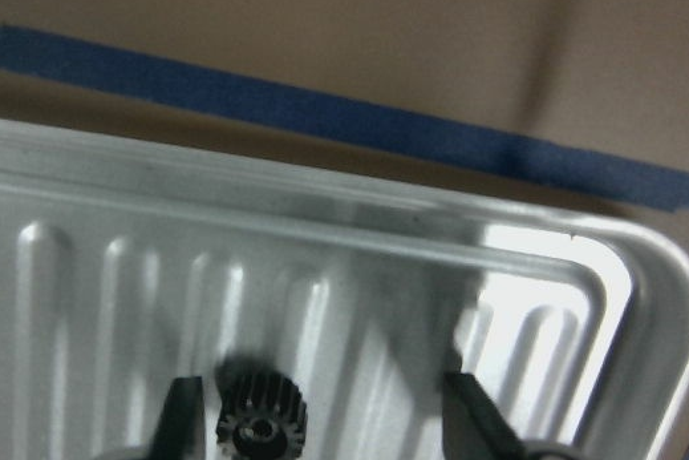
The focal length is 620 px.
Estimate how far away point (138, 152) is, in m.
0.136
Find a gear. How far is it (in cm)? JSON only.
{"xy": [263, 412], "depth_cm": 14.7}
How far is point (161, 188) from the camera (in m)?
0.141
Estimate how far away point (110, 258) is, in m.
0.147
